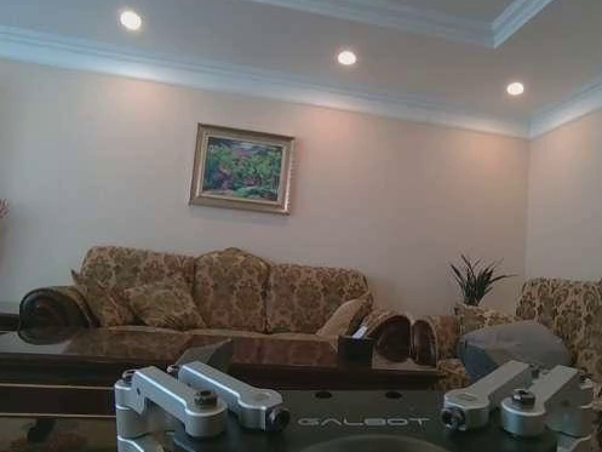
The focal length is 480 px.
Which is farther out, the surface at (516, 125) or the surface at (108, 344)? the surface at (516, 125)
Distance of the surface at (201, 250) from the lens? 11.9 feet
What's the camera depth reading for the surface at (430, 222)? 13.0 feet
